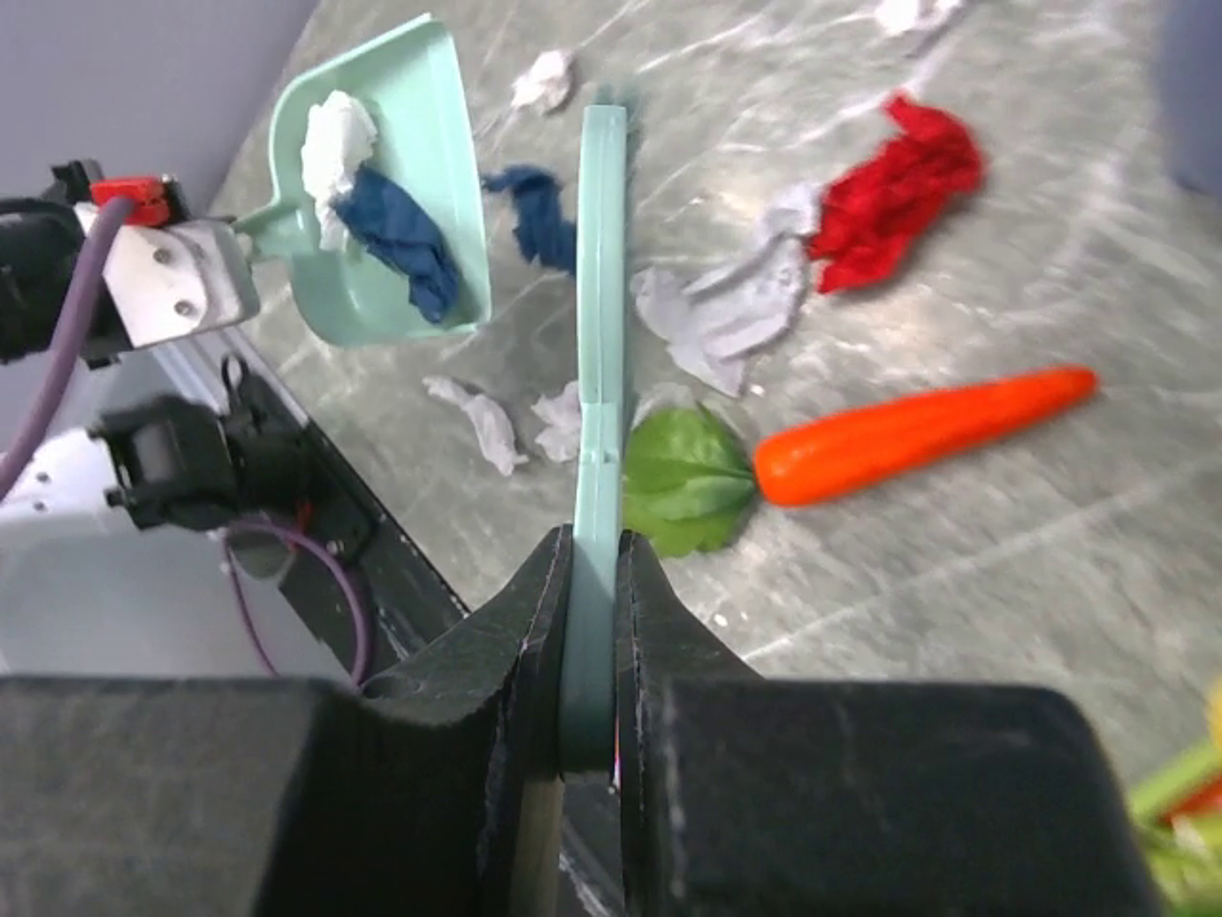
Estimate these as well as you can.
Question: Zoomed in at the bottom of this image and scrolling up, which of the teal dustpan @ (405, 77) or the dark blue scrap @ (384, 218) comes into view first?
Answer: the dark blue scrap

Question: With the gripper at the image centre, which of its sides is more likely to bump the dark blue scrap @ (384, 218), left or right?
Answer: left

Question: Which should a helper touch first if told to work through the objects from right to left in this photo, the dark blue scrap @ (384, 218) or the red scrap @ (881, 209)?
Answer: the red scrap

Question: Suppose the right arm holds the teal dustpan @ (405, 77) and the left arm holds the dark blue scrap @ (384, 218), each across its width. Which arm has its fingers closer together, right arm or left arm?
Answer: left arm

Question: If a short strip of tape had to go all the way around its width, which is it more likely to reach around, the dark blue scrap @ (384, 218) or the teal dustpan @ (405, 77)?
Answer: the dark blue scrap

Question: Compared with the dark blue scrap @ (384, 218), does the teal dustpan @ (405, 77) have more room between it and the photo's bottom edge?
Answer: yes

